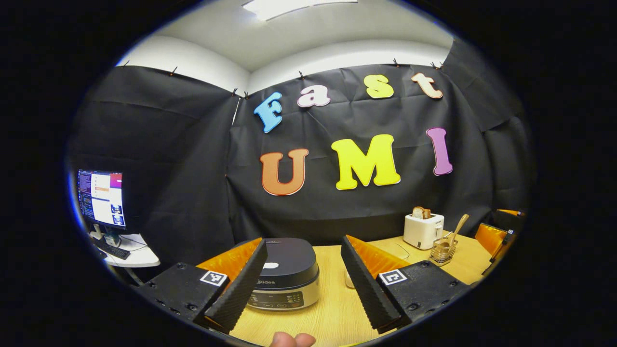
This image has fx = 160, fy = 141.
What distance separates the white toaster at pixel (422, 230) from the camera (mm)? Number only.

434

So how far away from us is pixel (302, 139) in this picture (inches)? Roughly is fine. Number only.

34

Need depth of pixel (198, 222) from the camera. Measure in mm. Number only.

733

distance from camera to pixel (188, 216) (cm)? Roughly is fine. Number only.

69

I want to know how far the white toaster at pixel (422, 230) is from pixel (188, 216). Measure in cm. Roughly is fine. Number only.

120

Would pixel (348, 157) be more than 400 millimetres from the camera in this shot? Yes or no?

yes

